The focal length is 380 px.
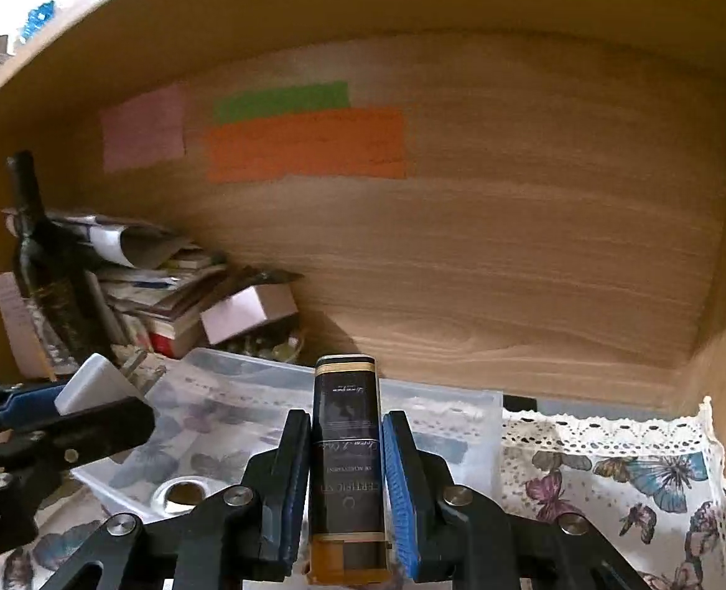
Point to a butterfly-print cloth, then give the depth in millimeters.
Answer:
(633,497), 218 millimeters

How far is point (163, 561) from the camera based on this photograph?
0.181 feet

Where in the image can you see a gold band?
[344,368]

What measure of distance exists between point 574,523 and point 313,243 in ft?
1.124

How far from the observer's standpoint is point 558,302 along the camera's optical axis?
12.85 inches

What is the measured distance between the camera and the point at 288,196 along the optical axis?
14.32 inches

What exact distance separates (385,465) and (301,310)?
318 millimetres

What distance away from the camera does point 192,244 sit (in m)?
0.408

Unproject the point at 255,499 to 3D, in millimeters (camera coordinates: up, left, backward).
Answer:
(-43, 23, -71)

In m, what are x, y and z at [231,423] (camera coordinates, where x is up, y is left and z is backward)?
(-0.117, 0.122, -0.326)

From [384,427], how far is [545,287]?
270mm

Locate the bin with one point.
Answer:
[478,416]

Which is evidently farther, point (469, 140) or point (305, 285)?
point (305, 285)

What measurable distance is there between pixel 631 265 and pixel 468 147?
180 millimetres

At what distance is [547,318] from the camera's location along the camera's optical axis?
336mm

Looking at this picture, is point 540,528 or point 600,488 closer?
point 540,528

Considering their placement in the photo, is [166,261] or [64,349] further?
[166,261]

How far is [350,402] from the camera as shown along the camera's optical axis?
121 mm

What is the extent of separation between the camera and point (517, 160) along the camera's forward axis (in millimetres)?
290

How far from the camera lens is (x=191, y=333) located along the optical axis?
354 millimetres
